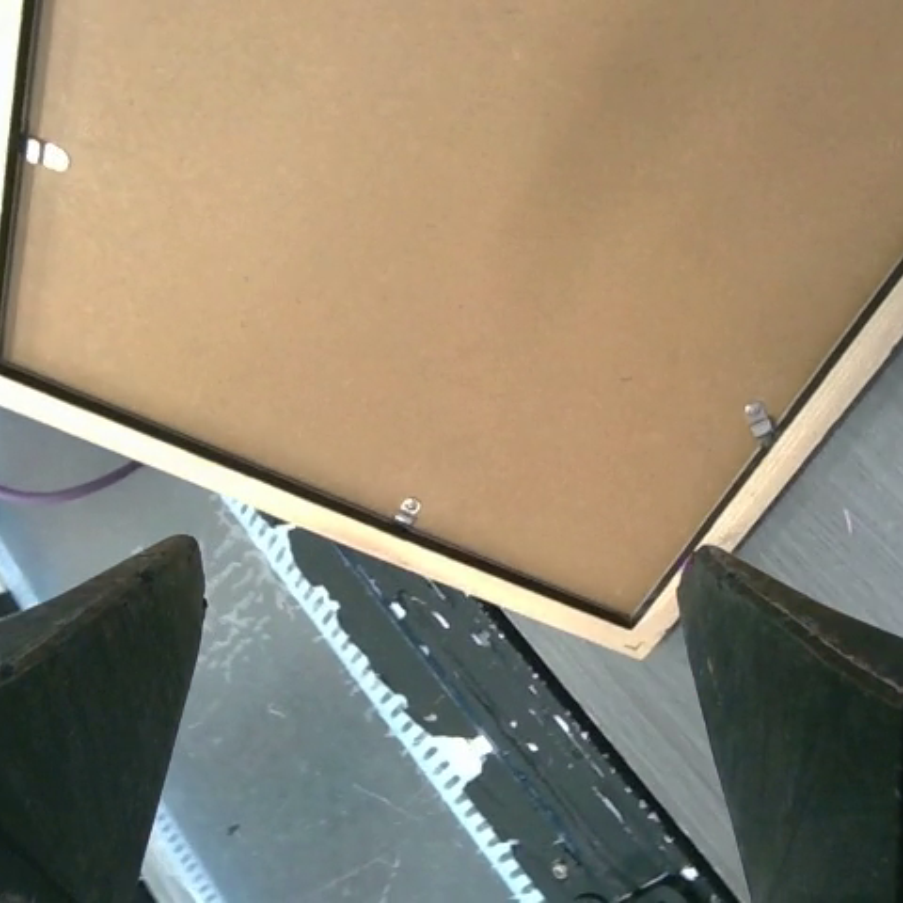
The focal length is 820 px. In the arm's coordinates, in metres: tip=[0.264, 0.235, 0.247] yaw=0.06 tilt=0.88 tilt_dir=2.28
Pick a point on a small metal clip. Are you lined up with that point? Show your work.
Small metal clip: pixel (762, 427)
Where the gripper would land if lowered straight down: (765, 416)
Error right in the picture ≈ -0.001 m
Error up in the picture ≈ -0.005 m
Picture right, in the arm's axes = (cos(yaw), sin(yaw)) = (cos(0.06), sin(0.06)) = (0.998, 0.060)
Picture up, in the arm's axes = (-sin(yaw), cos(yaw)) = (-0.060, 0.998)
Move = error right × picture right + error up × picture up = -0.001 × (0.998, 0.060) + (-0.005) × (-0.060, 0.998) = (-0.001, -0.005) m
Target = tip + move = (0.264, 0.235) + (-0.001, -0.005) = (0.263, 0.230) m
Distance to move = √((-0.001)² + (-0.005)²) = 0.005 m
Lined up (within 0.02 m)? 0.005 < 0.02, so yes
